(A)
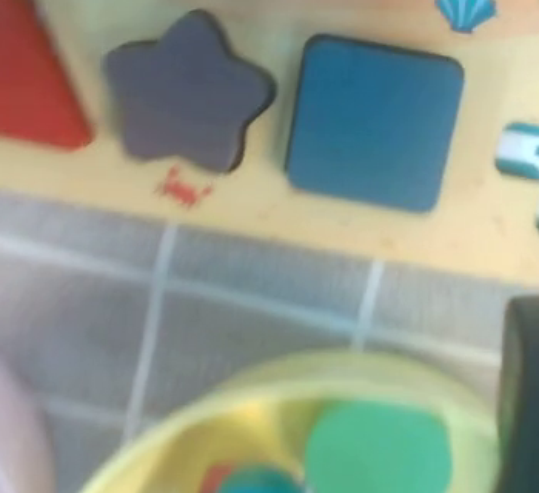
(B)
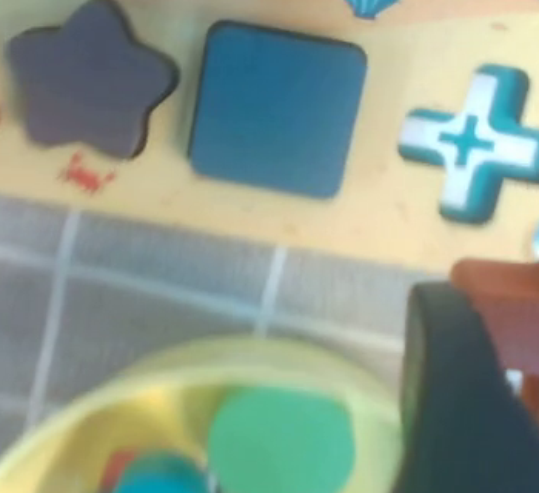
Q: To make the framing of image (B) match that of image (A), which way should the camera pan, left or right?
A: left
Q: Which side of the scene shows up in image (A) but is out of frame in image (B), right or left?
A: left
